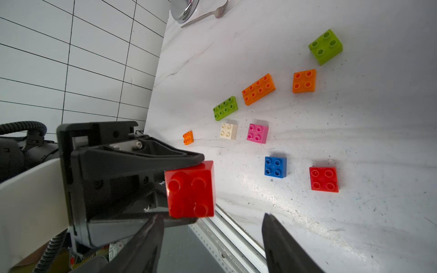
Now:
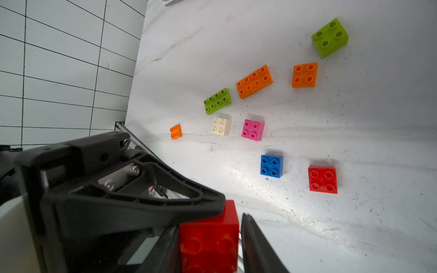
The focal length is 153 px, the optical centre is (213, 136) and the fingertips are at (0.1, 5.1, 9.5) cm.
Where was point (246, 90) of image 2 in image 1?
[251, 97]
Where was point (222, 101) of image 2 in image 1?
[229, 108]
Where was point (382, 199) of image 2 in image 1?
[385, 198]
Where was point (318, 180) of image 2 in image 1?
[319, 179]
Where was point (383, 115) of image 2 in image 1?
[380, 116]
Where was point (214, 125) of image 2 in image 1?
[222, 129]
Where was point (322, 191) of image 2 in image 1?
[323, 190]
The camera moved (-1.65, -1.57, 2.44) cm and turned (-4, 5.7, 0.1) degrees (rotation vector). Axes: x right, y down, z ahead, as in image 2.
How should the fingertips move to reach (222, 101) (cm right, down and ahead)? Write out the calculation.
Match in image 1: (229, 108)
Lens distortion: small
Without the rotation = (229, 108) rotated by (4, -5.7, -0.1) degrees = (214, 97)
Shift in x = 214 - 222 = -8 px, too small to triangulate
Estimated depth ≈ 32.7 cm
Right of the camera ≈ 1.8 cm
Down from the camera ≈ -6.9 cm
Offset = (right, down, depth) - fingertips = (1.8, -6.9, 32.7) - (0.1, 5.1, 9.5) = (1.7, -12.0, 23.2) cm
Between the fingers? no
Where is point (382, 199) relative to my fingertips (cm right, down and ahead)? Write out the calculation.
Match in image 1: (385, 198)
Lens distortion: small
Without the rotation = (385, 198) rotated by (4, -5.7, -0.1) degrees = (351, 180)
Shift in x = 351 - 382 = -31 px
Pixels from centre = 351 - 213 = 138 px
Depth = (focal length · move right - pixels from centre · move ahead) / shift = (153 · (-1.65) - 138 · 2.44) / (-31) = (-252.45 - 336.72) / (-31) = -589.17 / (-31) = 19.0 cm
Right of the camera ≈ 21.1 cm
Down from the camera ≈ 7.3 cm
Offset = (right, down, depth) - fingertips = (21.1, 7.3, 19.0) - (0.1, 5.1, 9.5) = (21.0, 2.2, 9.5) cm
Between the fingers? no
